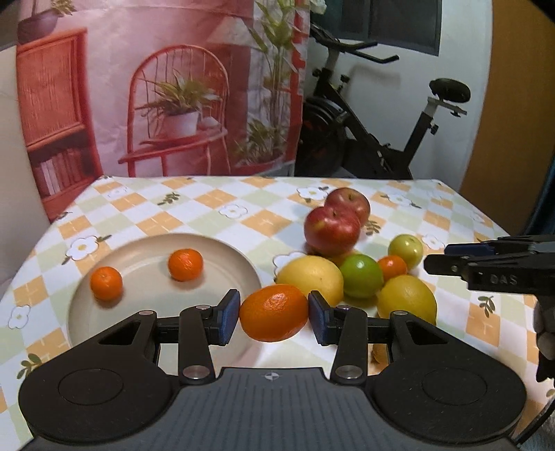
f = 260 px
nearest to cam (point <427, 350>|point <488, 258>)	Point <427, 350>
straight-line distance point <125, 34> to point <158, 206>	578 mm
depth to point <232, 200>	423 mm
